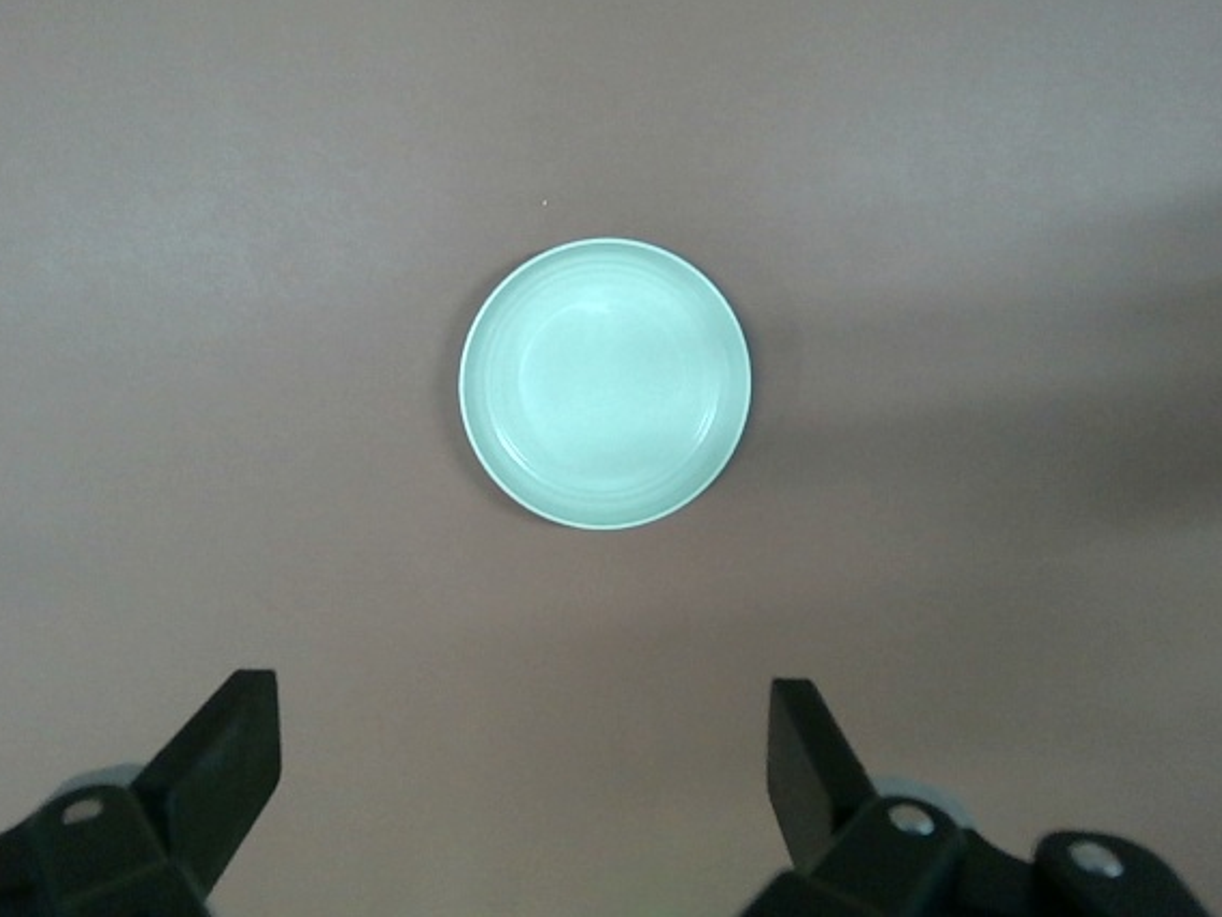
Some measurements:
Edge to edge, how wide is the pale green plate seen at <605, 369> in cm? 17.9
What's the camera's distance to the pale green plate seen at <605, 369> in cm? 53.1
